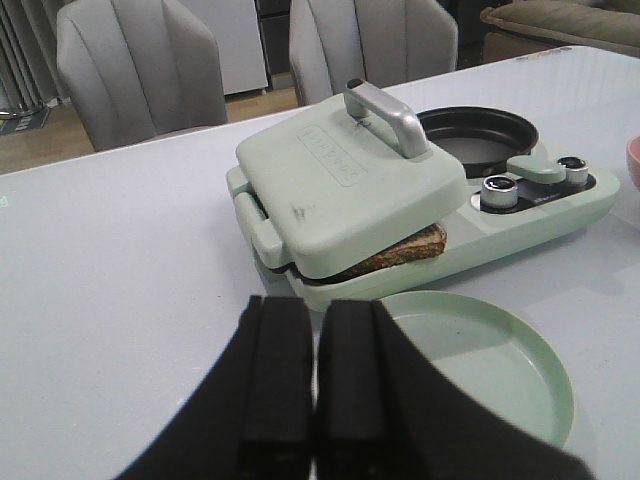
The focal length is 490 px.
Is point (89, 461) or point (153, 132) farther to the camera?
point (153, 132)

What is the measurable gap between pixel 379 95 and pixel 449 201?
132mm

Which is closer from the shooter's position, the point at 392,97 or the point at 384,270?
the point at 384,270

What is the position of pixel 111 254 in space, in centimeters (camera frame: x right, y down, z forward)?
(-24.7, 4.3, 58.3)

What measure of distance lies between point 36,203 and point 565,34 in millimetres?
1567

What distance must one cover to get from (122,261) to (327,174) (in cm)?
27.5

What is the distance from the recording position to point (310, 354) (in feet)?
0.308

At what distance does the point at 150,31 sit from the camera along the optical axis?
1.607m

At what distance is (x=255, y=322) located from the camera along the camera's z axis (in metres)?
0.101

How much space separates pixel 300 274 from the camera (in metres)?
0.420

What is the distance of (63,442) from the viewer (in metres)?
0.373

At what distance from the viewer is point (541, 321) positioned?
1.395ft

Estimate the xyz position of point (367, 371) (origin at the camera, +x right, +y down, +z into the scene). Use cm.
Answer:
(0.9, 2.8, 9.0)

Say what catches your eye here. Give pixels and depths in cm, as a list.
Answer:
- green plate [500,371]: 37.9 cm

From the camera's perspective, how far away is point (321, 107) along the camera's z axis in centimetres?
57.5

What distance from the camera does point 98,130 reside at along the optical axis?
5.069 feet

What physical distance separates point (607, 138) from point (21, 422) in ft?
2.502

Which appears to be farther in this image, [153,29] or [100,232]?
[153,29]
